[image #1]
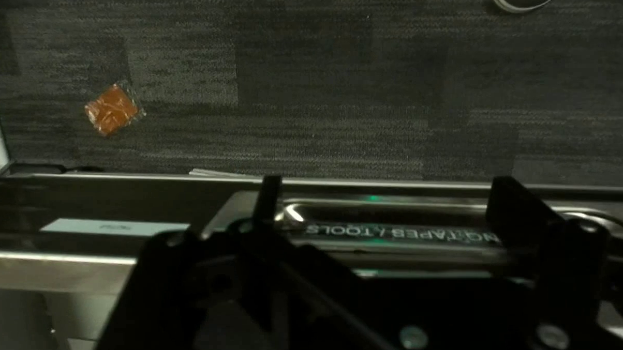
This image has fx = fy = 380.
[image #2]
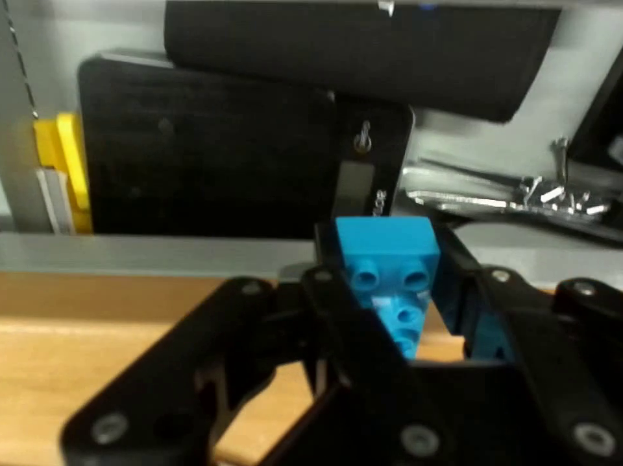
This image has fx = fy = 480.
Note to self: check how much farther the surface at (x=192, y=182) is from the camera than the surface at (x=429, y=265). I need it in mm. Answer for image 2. Subtracting the depth of the surface at (x=429, y=265) from that of the surface at (x=192, y=182) gives 123 mm.
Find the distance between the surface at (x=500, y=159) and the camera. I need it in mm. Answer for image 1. The range from the camera to the surface at (x=500, y=159) is 1104 mm.
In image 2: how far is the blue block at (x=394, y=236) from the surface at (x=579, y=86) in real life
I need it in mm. The Euclidean distance from the surface at (x=579, y=86) to the blue block at (x=394, y=236) measures 188 mm.
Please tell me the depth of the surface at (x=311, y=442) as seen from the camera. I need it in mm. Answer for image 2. The photo places the surface at (x=311, y=442) at a depth of 77 mm.
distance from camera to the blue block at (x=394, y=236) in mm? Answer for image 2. The blue block at (x=394, y=236) has a depth from the camera of 156 mm.
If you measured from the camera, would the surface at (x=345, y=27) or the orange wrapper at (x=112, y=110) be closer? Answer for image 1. Depth-wise, of the surface at (x=345, y=27) and the orange wrapper at (x=112, y=110), the nearer is the surface at (x=345, y=27).
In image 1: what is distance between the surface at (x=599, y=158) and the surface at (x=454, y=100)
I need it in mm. The distance of the surface at (x=599, y=158) from the surface at (x=454, y=100) is about 446 mm.
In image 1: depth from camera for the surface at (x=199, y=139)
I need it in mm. The distance between the lens and the surface at (x=199, y=139) is 1208 mm.
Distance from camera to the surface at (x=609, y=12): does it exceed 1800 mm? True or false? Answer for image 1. false
